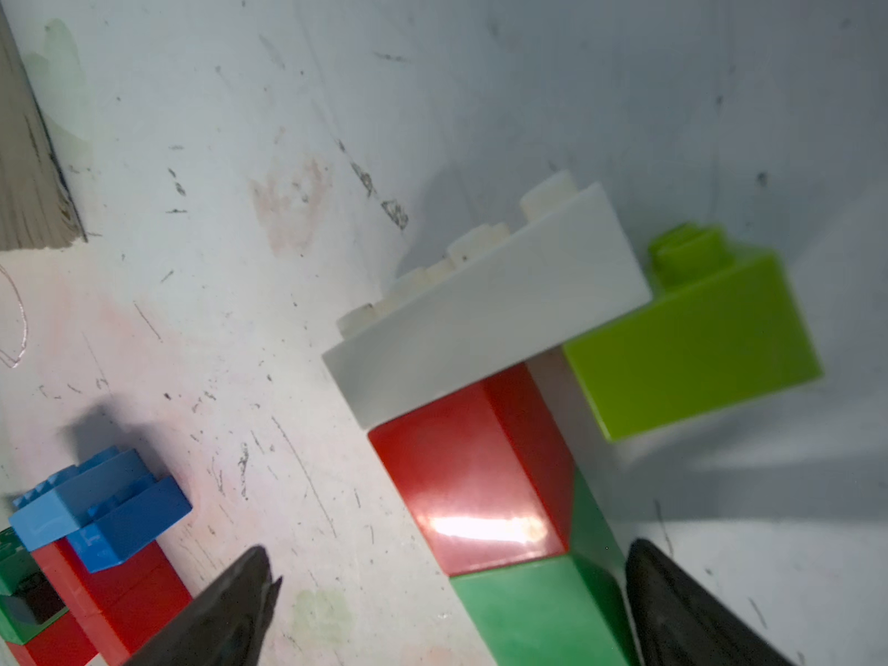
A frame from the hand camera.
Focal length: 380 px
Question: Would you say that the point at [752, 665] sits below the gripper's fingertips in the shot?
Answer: yes

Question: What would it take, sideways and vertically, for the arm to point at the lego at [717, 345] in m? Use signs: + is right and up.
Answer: [+0.041, +0.063]

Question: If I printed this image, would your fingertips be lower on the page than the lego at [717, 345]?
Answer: yes

